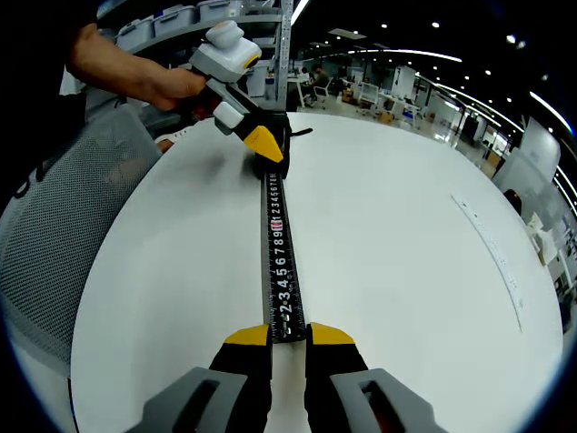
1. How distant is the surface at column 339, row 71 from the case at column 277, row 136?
573.1 centimetres.
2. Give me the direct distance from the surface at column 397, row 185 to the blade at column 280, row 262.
24.7 centimetres.
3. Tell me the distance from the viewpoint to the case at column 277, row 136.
22.6 centimetres.
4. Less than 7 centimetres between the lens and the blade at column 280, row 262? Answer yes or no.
No.
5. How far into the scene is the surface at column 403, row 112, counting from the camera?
359.6 centimetres.
